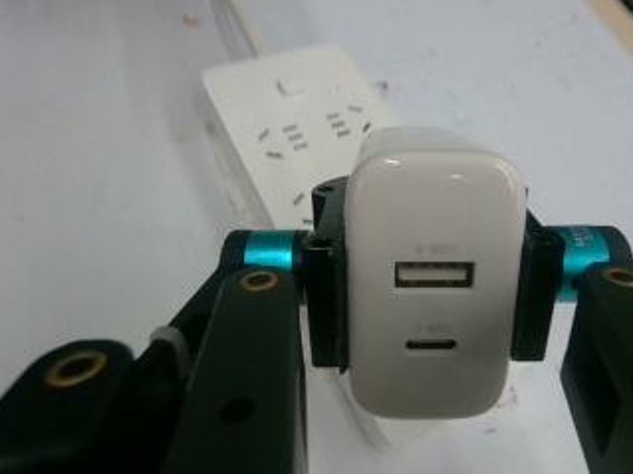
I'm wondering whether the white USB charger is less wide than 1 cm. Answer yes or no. no
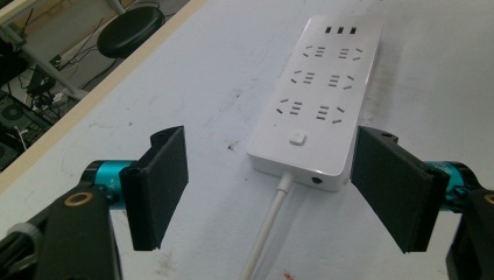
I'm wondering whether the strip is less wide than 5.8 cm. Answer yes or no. no
